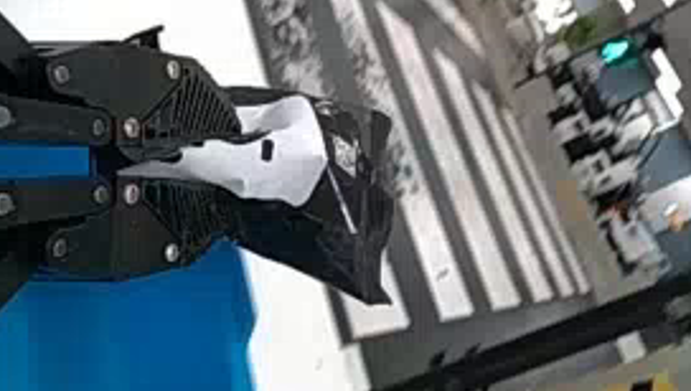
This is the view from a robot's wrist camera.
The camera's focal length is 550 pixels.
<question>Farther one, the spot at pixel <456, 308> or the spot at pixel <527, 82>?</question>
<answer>the spot at pixel <527, 82></answer>
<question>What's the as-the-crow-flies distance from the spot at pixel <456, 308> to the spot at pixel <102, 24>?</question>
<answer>2.40 metres</answer>
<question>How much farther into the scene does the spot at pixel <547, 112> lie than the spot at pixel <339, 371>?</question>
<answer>6.22 metres</answer>
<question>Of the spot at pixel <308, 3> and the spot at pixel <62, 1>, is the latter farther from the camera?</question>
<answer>no</answer>
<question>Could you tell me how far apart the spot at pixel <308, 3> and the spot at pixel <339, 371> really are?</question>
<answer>2.56 metres</answer>
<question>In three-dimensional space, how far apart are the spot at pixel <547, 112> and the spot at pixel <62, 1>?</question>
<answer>6.92 metres</answer>
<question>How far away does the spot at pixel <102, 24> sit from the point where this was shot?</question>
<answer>0.39 metres</answer>
